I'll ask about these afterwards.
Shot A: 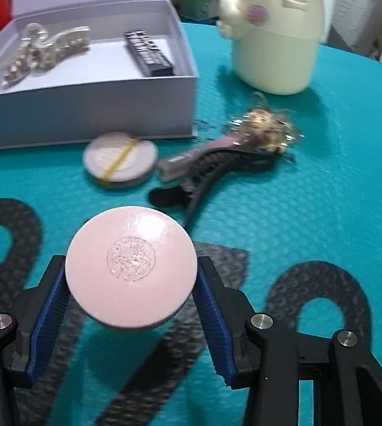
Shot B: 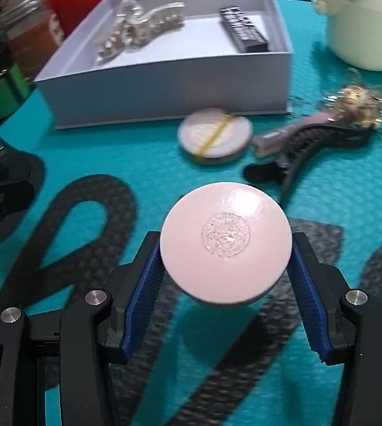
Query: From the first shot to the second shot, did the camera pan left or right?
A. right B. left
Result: B.
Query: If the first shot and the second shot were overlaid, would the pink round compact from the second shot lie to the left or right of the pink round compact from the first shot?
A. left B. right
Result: B.
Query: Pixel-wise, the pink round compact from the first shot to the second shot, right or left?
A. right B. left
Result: A.
